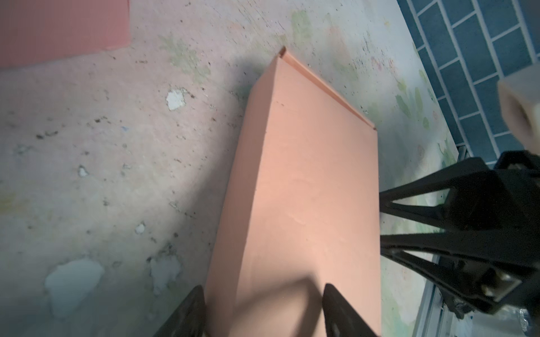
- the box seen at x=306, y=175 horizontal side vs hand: right
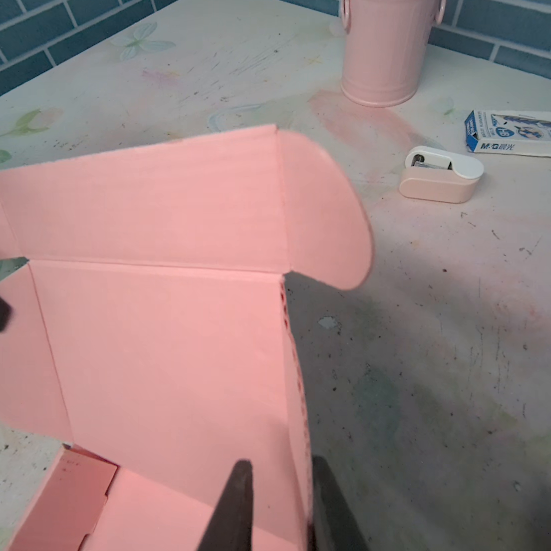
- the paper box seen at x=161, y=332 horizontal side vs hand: left
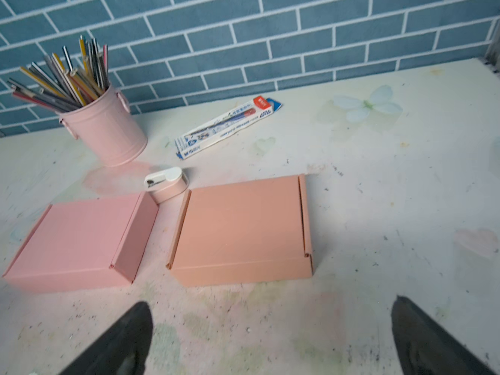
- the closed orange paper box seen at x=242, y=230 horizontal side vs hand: left
